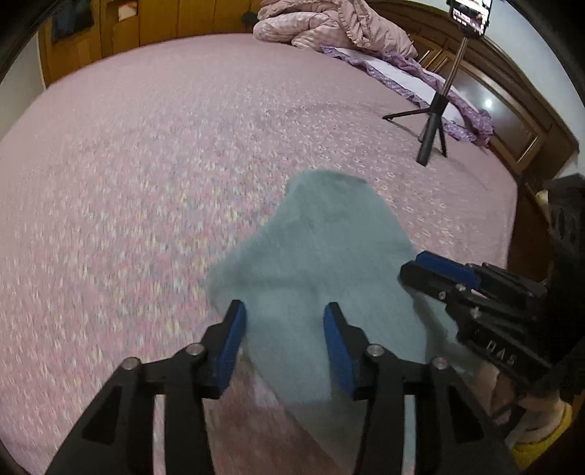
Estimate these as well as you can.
* **light blue-grey pants pixel:** (322, 249)
* **the spot at pixel (302, 298) to the black phone tripod at (433, 128) dist:** 38.6 centimeters
